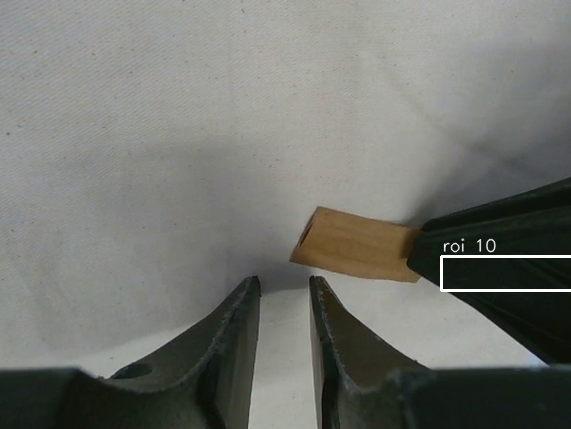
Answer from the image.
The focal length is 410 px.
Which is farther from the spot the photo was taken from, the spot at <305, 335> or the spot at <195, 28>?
the spot at <305, 335>
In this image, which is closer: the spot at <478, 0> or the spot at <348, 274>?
the spot at <478, 0>
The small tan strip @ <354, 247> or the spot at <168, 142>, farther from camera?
the small tan strip @ <354, 247>
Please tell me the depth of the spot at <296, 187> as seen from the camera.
about 13.6 centimetres
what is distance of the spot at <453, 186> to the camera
about 15.4 centimetres
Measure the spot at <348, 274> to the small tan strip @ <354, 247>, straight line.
about 1.2 centimetres
